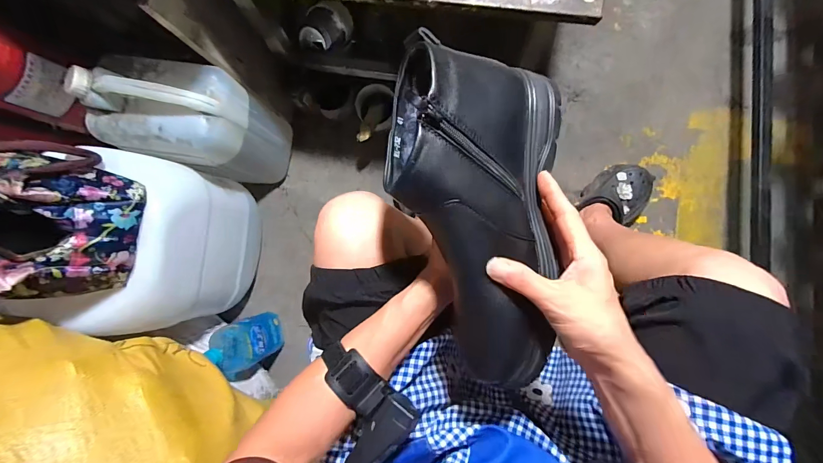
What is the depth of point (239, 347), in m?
0.67
